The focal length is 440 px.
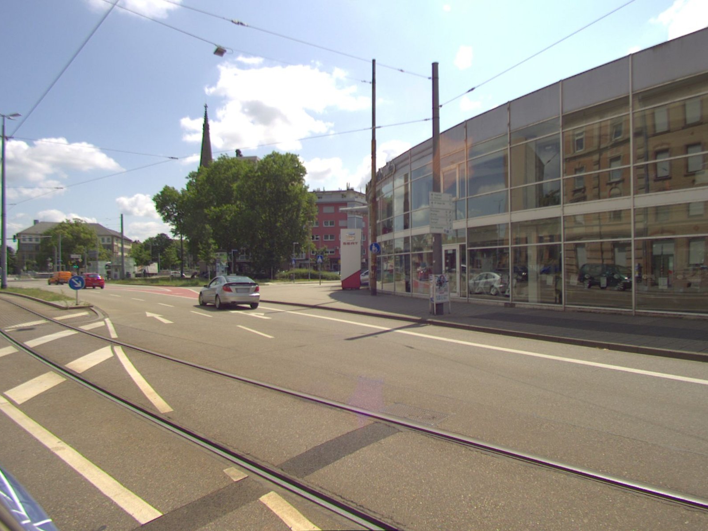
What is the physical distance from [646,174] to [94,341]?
1528 centimetres

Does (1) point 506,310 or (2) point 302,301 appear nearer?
(1) point 506,310

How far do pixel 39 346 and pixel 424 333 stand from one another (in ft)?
26.7

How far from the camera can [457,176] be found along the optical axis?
59.3ft

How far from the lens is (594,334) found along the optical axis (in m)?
9.56

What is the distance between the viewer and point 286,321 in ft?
45.2

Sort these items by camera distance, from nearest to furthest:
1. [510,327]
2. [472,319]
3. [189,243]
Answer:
[510,327]
[472,319]
[189,243]

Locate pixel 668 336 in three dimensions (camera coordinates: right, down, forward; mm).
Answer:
(6418, 1394, 8960)

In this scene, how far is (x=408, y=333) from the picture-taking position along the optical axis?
10.7 m

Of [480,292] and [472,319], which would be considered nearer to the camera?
[472,319]

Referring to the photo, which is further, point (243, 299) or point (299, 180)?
point (299, 180)

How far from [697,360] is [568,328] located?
332 cm

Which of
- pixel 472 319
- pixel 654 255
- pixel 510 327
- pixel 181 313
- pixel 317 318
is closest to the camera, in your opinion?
pixel 510 327

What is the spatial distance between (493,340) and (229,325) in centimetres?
701

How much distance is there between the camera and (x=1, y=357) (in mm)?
7638

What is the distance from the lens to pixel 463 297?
708 inches

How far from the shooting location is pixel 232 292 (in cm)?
1746

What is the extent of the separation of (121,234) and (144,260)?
935 centimetres

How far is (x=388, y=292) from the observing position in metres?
24.6

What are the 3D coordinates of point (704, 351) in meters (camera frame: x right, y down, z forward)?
(5.89, 1.41, 7.39)

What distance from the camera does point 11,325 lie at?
12543 millimetres

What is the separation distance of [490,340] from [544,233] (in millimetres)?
7845

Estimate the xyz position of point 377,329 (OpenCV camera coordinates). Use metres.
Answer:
(0.61, 1.62, 11.51)
